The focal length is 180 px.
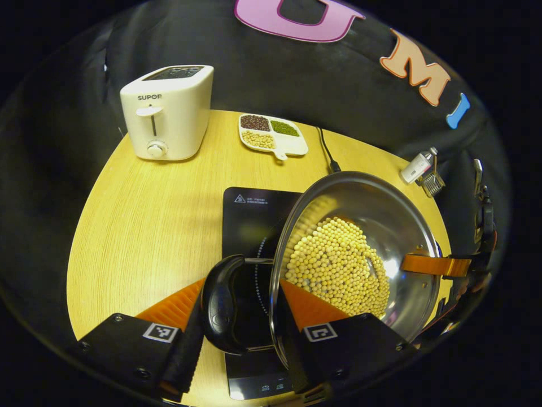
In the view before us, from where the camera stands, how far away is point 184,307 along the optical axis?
0.09 m

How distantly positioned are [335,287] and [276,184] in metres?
0.19

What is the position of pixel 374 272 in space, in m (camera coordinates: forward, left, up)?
(0.216, -0.158, -0.112)

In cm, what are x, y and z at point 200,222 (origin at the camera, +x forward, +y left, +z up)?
(21.6, 9.0, -2.8)

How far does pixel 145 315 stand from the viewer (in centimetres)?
6.5

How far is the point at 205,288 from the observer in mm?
104

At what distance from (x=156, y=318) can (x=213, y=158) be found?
0.27 metres

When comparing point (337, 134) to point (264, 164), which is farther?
point (337, 134)

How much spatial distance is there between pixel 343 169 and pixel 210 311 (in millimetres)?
388

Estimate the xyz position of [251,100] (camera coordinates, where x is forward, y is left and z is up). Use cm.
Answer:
(36.4, 3.6, 28.0)

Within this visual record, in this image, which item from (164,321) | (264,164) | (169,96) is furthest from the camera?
(264,164)

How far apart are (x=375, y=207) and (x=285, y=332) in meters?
0.21

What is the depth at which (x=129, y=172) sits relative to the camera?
217 millimetres

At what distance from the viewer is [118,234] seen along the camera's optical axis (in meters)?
0.17

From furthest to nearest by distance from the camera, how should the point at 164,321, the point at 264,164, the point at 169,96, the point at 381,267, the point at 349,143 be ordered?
the point at 349,143 → the point at 264,164 → the point at 381,267 → the point at 169,96 → the point at 164,321

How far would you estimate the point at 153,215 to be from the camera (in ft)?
0.66

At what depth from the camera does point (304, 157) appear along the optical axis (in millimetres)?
356

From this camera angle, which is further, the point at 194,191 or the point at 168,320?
the point at 194,191

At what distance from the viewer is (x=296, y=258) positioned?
18.1 cm

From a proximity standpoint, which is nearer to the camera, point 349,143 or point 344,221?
point 344,221

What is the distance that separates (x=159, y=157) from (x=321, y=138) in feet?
1.24

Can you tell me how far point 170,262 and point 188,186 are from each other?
12.3cm

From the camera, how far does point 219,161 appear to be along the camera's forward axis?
0.28 meters
